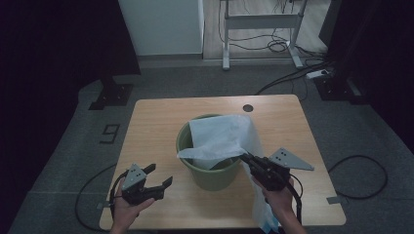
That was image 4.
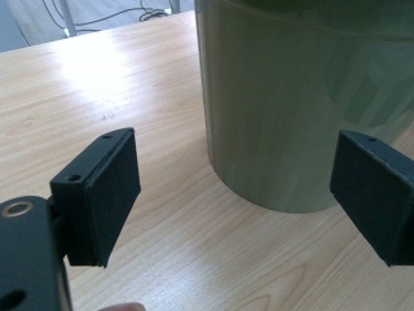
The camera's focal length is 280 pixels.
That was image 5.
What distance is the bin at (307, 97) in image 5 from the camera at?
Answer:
By my estimate, the bin at (307, 97) in image 5 is 15.3 cm from the camera.
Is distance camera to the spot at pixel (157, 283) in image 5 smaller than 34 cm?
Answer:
yes
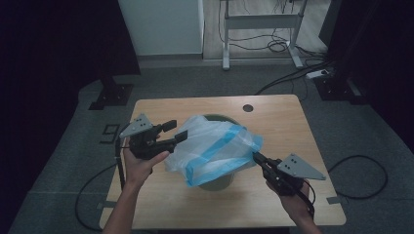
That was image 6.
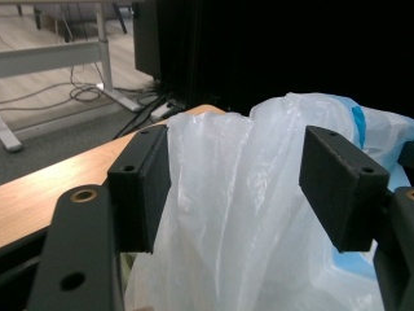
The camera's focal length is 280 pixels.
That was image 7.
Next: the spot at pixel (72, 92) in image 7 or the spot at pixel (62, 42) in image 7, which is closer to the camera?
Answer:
Between the spot at pixel (72, 92) in image 7 and the spot at pixel (62, 42) in image 7, the one that comes first in depth is the spot at pixel (72, 92) in image 7.
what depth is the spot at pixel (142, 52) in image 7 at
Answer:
By my estimate, the spot at pixel (142, 52) in image 7 is 207.1 cm from the camera.
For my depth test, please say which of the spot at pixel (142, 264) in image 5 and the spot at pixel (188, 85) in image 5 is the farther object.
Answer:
For the spot at pixel (142, 264) in image 5 versus the spot at pixel (188, 85) in image 5, the deeper object is the spot at pixel (188, 85) in image 5.
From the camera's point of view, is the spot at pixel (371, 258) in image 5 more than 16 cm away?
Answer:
yes
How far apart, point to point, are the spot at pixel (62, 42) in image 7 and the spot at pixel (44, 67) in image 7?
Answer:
A straight line from the spot at pixel (62, 42) in image 7 to the spot at pixel (44, 67) in image 7 would be 150.1 cm long.
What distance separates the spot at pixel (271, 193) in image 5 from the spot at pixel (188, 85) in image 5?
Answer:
A string stretched from the spot at pixel (271, 193) in image 5 to the spot at pixel (188, 85) in image 5 would measure 21.7 cm.
